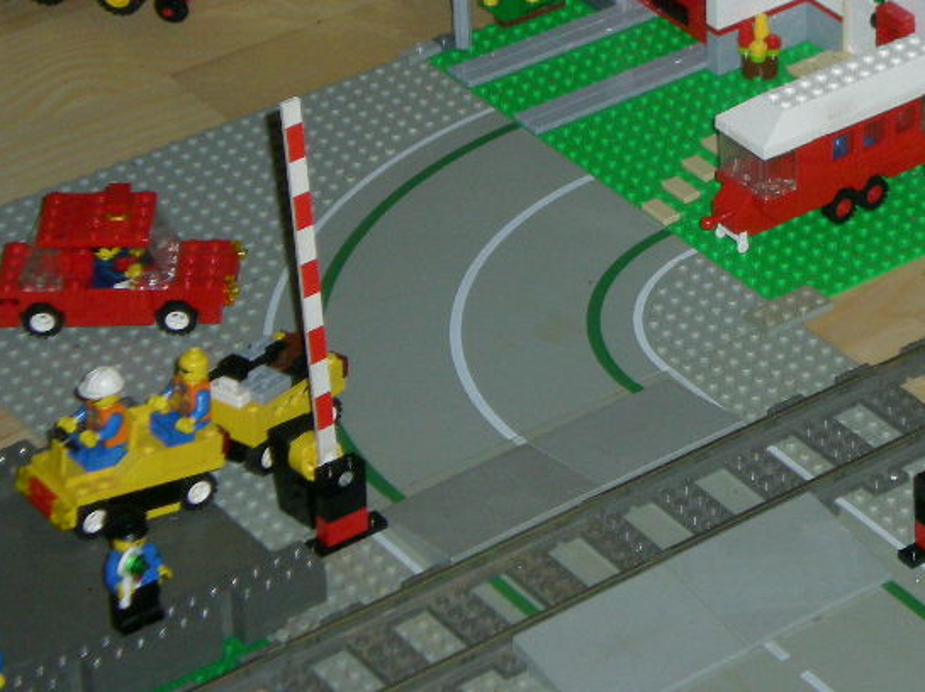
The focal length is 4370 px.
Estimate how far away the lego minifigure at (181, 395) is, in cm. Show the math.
Opposite edges: (184, 352), (186, 444)
True size ≈ 3.3 cm
Size in the image = sqrt((186 - 184)^2 + (444 - 352)^2) = 92 px
Distance from the camera = focal length * true size / size in the image = 4370 * 3.3 / 92 = 156.8 cm
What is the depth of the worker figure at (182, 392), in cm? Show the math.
Opposite edges: (180, 354), (182, 445)
True size ≈ 3.2 cm
Size in the image = sqrt((182 - 180)^2 + (445 - 354)^2) = 91 px
Distance from the camera = focal length * true size / size in the image = 4370 * 3.2 / 91 = 153.7 cm
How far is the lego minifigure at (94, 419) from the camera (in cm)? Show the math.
Opposite edges: (92, 369), (92, 473)
True size ≈ 3.7 cm
Size in the image = 473 - 369 = 104 px
Distance from the camera = focal length * true size / size in the image = 4370 * 3.7 / 104 = 155.5 cm
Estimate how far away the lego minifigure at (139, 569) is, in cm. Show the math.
Opposite edges: (126, 519), (146, 627)
True size ≈ 3.8 cm
Size in the image = sqrt((146 - 126)^2 + (627 - 519)^2) = 110 px
Distance from the camera = focal length * true size / size in the image = 4370 * 3.8 / 110 = 151.0 cm
